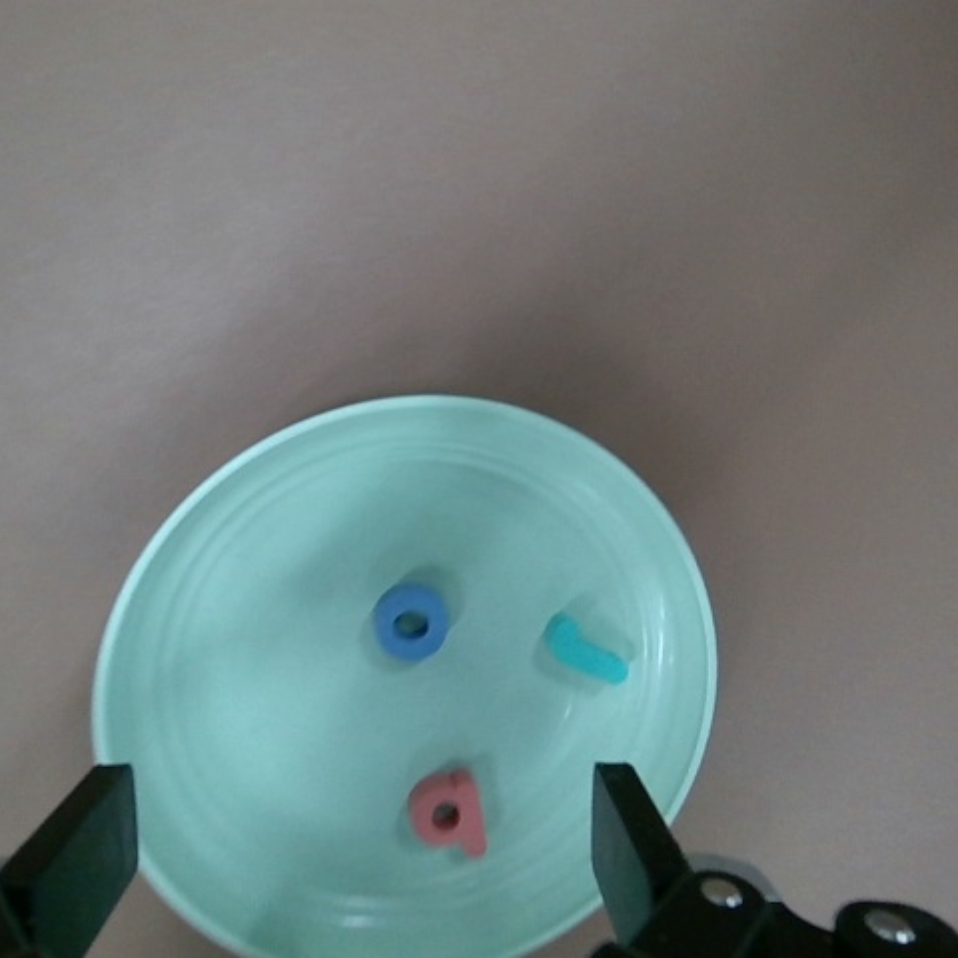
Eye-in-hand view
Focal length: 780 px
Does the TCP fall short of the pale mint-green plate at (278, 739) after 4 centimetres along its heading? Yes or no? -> yes
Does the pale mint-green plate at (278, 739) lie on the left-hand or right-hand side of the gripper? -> left
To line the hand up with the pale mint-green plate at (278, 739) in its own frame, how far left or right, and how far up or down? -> left by 3.6 centimetres, down by 3.0 centimetres
